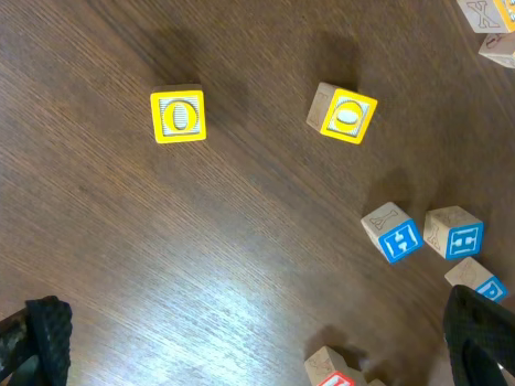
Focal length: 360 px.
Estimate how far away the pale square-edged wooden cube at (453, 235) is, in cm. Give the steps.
Actual span ≈ 4.3 cm
Edges: (453, 206), (453, 258)
Span in pixels = 258 - 206 = 52 px
Depth = focal length * actual span / span in pixels = 360 * 4.3 / 52 = 29.8 cm
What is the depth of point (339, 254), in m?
0.31
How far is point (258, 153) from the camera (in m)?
0.26
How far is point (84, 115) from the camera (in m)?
0.23
